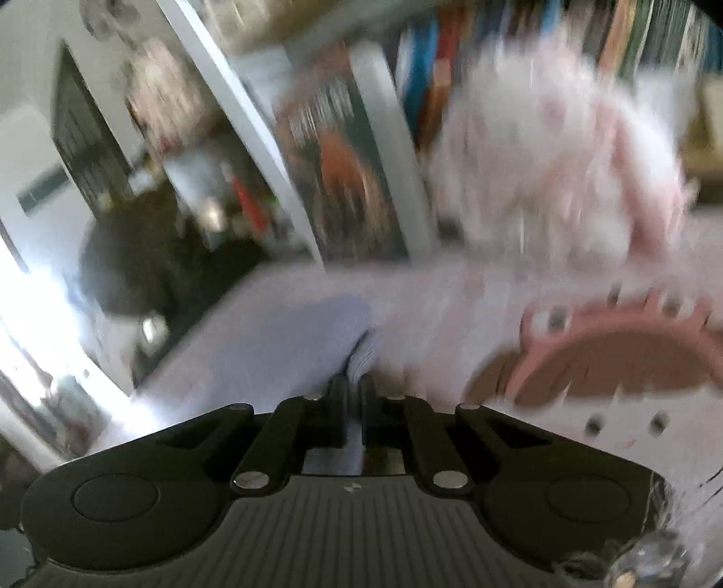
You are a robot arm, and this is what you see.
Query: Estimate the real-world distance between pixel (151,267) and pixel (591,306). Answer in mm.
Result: 647
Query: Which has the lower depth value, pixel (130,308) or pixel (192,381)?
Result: pixel (192,381)
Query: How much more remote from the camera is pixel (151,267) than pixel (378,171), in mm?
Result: 242
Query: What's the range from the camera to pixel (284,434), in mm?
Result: 71
